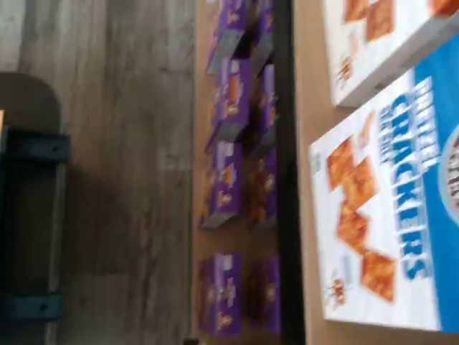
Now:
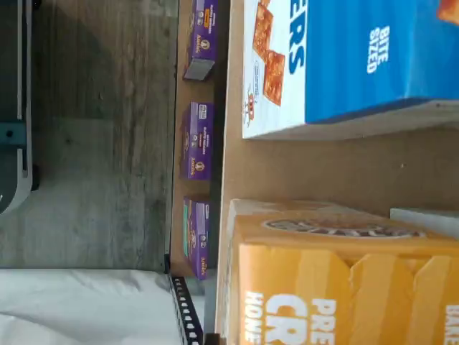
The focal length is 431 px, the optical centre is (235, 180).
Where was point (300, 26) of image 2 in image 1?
[416, 240]
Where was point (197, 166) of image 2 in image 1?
[225, 320]
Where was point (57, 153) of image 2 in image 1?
[70, 312]
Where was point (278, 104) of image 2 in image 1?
[390, 301]
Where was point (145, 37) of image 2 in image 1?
[160, 191]
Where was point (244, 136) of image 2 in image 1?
[327, 316]
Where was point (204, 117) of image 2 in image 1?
[230, 267]
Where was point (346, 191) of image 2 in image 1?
out of view
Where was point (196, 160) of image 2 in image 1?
[223, 314]
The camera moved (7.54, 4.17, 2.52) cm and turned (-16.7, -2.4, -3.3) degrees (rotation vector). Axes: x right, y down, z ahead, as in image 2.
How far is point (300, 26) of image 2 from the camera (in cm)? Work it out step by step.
Same point in image 1: (416, 240)
Lens distortion: small
Without the rotation = (416, 240) rotated by (16.7, 2.4, 3.3) degrees = (437, 125)
Parallax in x = 437 − 300 = 137 px
Pixels from centre = 437 − 235 = 202 px
Depth = (focal length × move right − pixels from centre × move ahead) / parallax = (431 × 7.54 − 202 × 2.52) / 137 = (3249.74 − 509.04) / 137 = 2740.7 / 137 = 20.0 cm
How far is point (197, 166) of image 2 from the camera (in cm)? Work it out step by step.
Same point in image 1: (225, 320)
Lens distortion: small
Without the rotation = (225, 320) rotated by (16.7, 2.4, 3.3) degrees = (239, 190)
Parallax in x = 239 − 197 = 42 px
Pixels from centre = 239 − 235 = 4 px
Depth = (focal length × move right − pixels from centre × move ahead) / parallax = (431 × 7.54 − 4 × 2.52) / 42 = (3249.74 − 10.08) / 42 = 3239.66 / 42 = 77.1 cm
